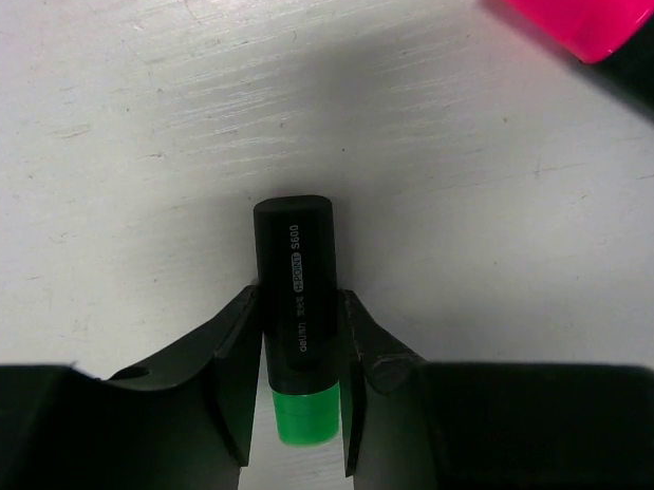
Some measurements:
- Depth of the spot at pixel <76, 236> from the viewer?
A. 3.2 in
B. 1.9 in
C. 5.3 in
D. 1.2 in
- C.
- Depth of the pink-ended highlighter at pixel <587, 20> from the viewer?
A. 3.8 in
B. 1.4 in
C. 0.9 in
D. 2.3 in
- A.
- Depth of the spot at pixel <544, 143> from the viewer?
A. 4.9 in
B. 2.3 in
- A.
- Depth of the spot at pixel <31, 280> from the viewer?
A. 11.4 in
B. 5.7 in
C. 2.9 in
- B.
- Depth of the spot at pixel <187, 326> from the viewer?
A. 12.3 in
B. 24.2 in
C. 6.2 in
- C.
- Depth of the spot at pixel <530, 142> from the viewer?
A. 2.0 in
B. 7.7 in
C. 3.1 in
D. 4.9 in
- D.
